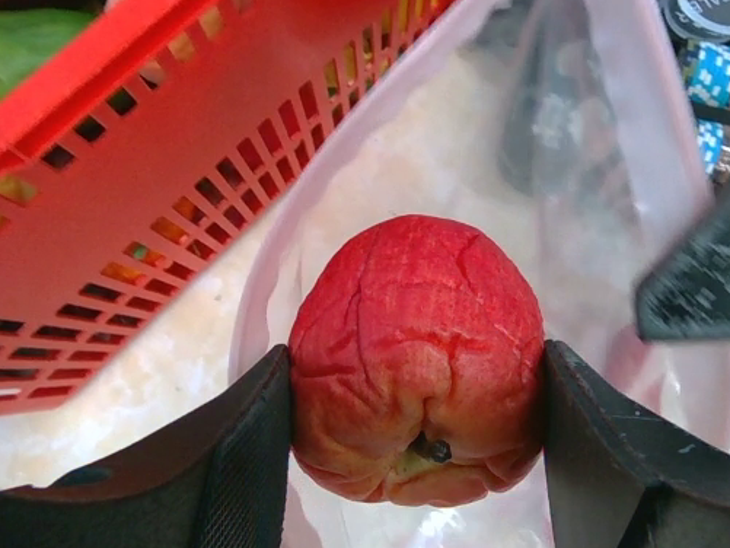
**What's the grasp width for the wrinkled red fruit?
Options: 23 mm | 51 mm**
51 mm

